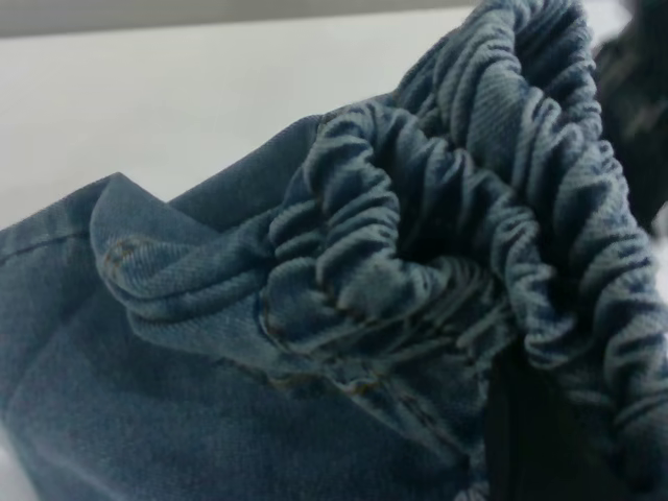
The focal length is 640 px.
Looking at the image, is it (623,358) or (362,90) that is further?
(362,90)

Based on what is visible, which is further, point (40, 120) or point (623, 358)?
point (40, 120)

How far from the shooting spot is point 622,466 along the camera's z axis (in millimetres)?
111

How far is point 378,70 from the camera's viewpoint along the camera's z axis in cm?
49.3

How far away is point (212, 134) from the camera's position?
0.40 metres

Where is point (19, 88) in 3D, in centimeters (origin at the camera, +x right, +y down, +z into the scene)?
(-17.7, -9.3, 35.5)

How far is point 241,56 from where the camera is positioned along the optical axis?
0.44 metres

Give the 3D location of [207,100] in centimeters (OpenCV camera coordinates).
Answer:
(-8.5, -10.0, 40.8)

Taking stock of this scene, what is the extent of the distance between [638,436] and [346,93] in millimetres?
395

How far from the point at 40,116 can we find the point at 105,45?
0.07 m

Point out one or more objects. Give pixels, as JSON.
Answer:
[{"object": "ruched waistband", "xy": [449, 240]}]

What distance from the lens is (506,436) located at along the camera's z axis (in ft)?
0.31

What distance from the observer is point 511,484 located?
82mm

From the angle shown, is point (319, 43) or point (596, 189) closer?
point (596, 189)

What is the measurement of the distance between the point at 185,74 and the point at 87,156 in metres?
0.09

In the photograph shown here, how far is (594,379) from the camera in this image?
104 millimetres

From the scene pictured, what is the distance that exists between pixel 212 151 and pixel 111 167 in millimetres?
62

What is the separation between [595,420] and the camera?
4.08 inches
